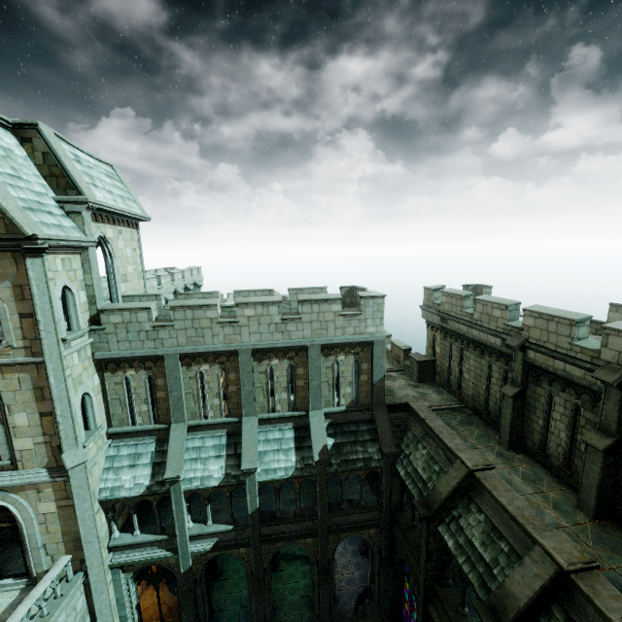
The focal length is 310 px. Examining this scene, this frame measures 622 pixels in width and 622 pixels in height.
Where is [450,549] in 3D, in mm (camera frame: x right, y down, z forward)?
(4726, 8085, 10539)

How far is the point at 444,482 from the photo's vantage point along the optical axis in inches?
450

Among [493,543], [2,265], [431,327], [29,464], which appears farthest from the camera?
[431,327]

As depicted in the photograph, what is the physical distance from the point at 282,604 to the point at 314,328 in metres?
15.2

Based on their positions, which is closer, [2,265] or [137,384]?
[2,265]

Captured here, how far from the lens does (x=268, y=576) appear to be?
1542 cm

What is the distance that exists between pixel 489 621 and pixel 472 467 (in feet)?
13.1

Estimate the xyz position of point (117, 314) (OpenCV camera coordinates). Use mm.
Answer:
(-8217, 144, 13180)

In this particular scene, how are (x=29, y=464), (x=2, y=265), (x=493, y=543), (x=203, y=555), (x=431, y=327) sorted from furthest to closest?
(x=431, y=327), (x=203, y=555), (x=29, y=464), (x=2, y=265), (x=493, y=543)

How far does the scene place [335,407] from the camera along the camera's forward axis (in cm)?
1553

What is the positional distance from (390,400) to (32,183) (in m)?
17.9

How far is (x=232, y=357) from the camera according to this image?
14.4m

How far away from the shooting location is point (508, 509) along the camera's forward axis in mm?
9328

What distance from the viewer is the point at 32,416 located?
36.9ft

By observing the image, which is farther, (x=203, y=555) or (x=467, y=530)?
(x=203, y=555)

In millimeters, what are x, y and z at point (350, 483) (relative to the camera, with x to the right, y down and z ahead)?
(2296, 10062, 18141)

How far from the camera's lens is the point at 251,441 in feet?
46.7

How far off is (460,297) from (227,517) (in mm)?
15901

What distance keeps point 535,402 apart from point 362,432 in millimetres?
7484

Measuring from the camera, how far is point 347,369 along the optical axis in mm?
15297

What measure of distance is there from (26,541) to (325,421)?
12.5 m

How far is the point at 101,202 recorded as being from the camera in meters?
13.4
